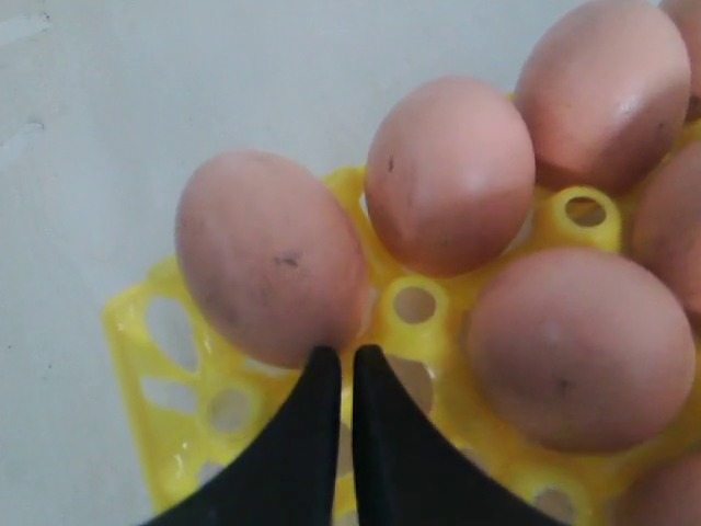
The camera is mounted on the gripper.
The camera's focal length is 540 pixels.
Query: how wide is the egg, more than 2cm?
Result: yes
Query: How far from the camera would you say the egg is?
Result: about 11cm
